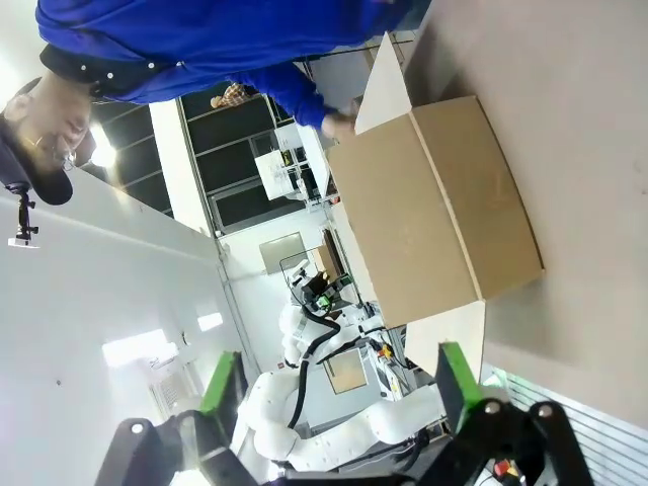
Query: does the spot at pixel 405,143 exceed 89 centimetres in distance from the camera
A. Yes
B. No
Result: B
Query: Need depth of the spot at pixel 114,252 from the camera.
A. 599.9 centimetres
B. 280.7 centimetres
Result: B
Query: ok so the spot at pixel 410,349 and the spot at pixel 534,380, which one is further away from the camera in this shot
A. the spot at pixel 534,380
B. the spot at pixel 410,349
Result: B
Query: depth of the spot at pixel 176,231 relative to the spot at pixel 431,140, how much more
A. 387.2 centimetres
B. 906.1 centimetres
C. 592.3 centimetres
Result: A
